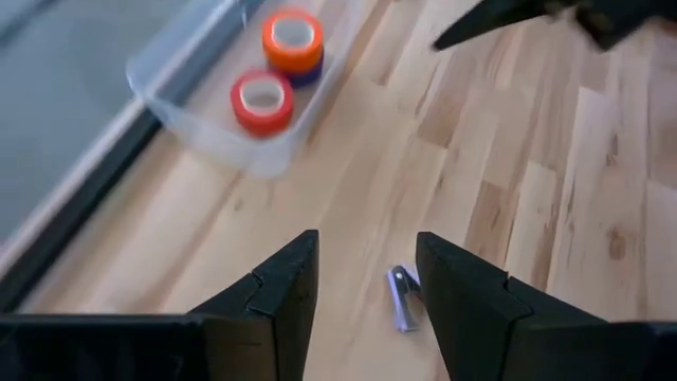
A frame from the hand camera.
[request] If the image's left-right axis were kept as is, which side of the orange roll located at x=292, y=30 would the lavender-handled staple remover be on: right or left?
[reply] Right
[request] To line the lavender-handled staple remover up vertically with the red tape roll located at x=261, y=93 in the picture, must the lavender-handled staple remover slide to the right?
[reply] No
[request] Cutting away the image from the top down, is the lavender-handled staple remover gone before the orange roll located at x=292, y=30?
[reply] No
